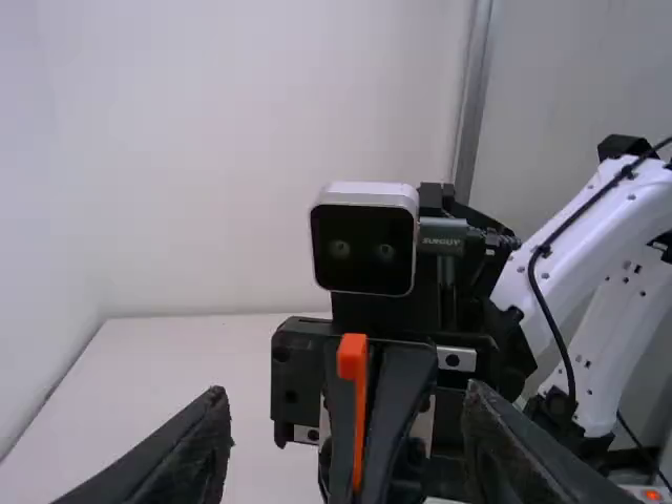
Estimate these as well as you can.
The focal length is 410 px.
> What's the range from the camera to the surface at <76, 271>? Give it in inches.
32.2 in
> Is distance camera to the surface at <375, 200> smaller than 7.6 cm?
no
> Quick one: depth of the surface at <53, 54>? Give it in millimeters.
703 mm
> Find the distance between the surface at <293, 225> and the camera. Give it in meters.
0.903 m
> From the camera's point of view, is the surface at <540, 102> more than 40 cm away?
yes
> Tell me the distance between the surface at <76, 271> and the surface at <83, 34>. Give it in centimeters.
43.9 cm
